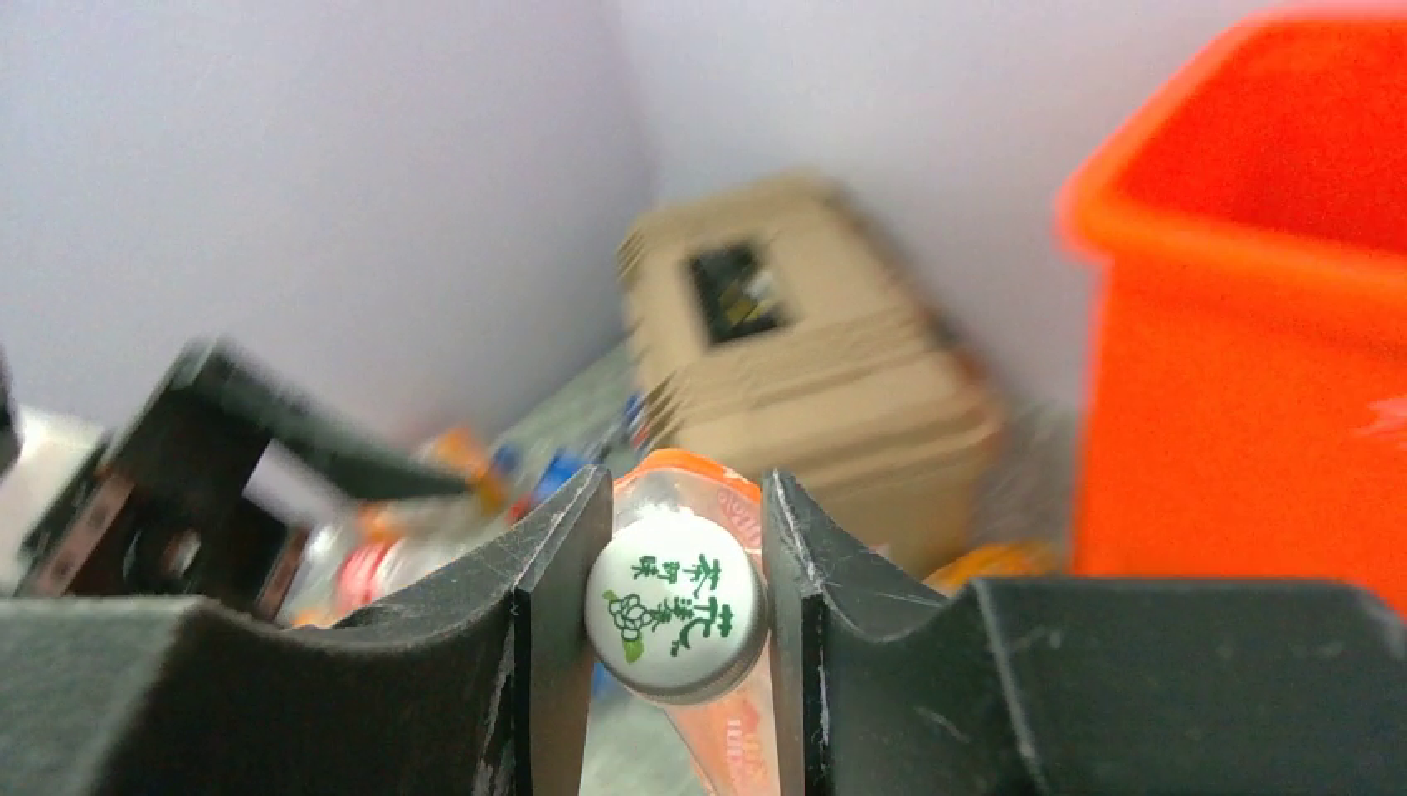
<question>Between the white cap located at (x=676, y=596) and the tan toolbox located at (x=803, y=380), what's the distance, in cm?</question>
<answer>It comes to 42.3 cm.</answer>
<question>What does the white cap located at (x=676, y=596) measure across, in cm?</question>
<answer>Something like 2.9 cm.</answer>
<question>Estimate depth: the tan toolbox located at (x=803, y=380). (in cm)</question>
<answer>The tan toolbox located at (x=803, y=380) sits about 52.4 cm away.</answer>
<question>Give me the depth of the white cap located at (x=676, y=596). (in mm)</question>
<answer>Close to 109 mm.</answer>
